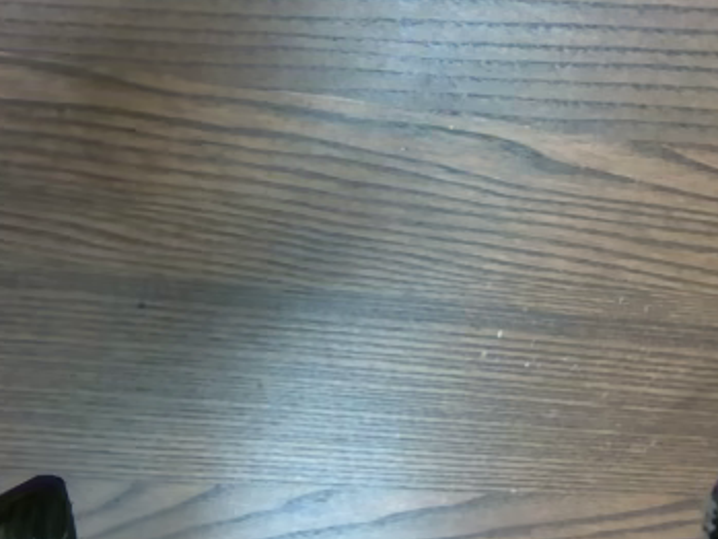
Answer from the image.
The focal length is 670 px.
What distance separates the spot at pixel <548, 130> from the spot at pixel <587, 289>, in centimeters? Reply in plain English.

The distance of the spot at pixel <548, 130> from the spot at pixel <587, 289> is about 6.9 centimeters.

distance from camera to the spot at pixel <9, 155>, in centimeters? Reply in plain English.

The spot at pixel <9, 155> has a depth from the camera of 23.6 centimeters.

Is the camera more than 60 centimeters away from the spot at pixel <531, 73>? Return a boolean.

False

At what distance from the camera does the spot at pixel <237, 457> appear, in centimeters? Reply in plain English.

The spot at pixel <237, 457> appears at a camera distance of 28.2 centimeters.

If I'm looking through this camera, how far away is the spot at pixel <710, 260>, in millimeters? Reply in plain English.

Seen from the camera, the spot at pixel <710, 260> lies at a depth of 273 millimeters.

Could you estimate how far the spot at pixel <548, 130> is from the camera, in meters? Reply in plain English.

The spot at pixel <548, 130> lies at roughly 0.250 meters from the camera.

